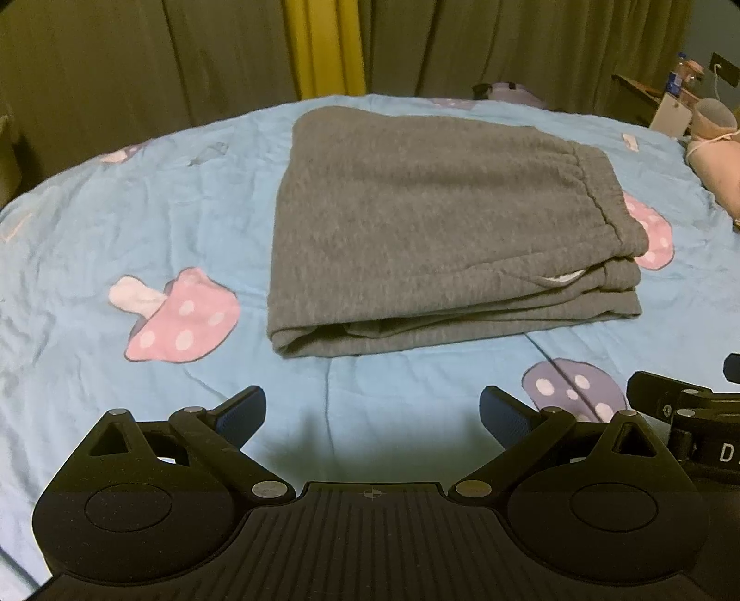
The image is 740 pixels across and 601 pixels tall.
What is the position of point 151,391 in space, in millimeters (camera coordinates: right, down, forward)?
(-184, 67, 238)

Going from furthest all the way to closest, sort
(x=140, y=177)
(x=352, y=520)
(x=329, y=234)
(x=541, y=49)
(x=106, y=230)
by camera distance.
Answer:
(x=541, y=49) > (x=140, y=177) > (x=106, y=230) > (x=329, y=234) > (x=352, y=520)

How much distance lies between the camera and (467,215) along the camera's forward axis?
27.4 cm

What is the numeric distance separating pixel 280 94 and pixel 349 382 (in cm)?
114.9

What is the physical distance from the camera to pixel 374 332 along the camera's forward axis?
0.257 m

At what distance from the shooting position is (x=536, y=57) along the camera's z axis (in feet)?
3.075

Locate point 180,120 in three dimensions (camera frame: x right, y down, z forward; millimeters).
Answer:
(-735, -725, 1021)

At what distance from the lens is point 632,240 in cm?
23.8

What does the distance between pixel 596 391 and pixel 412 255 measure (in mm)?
186

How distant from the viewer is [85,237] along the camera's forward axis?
34.2cm

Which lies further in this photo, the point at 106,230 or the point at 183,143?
the point at 183,143

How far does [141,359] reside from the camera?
0.252 metres

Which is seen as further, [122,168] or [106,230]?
[122,168]

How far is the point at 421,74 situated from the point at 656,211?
101.1cm

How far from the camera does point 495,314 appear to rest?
0.254m

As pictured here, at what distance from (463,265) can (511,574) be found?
0.218 metres

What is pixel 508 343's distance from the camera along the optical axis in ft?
0.863

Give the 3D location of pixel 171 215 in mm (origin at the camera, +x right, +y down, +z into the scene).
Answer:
(-243, -114, 353)

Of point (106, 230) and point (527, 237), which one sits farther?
point (106, 230)

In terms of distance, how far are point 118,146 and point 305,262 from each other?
1421mm

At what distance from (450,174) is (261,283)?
195 millimetres

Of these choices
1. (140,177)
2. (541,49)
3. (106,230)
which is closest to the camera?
(106,230)

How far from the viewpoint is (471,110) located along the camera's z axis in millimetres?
512
